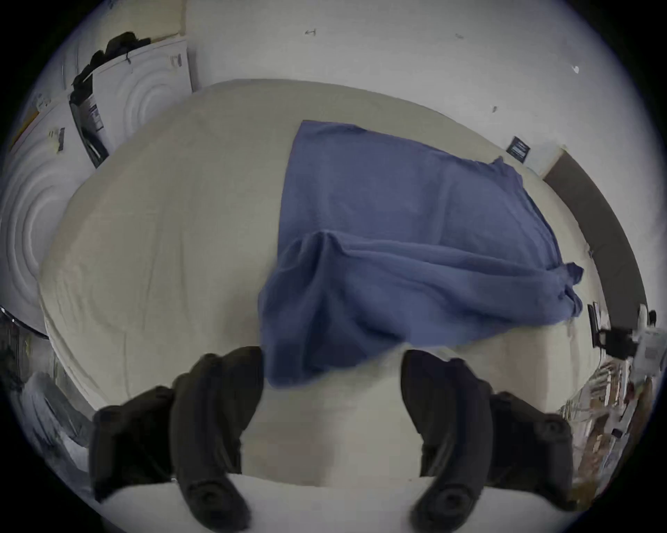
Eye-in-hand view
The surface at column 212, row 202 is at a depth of 0.19 meters.
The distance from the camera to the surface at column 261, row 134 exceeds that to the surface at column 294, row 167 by 0.04 meters.
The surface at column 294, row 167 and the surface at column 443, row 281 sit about 0.23 meters from each other.
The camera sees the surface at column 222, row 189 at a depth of 0.20 meters.
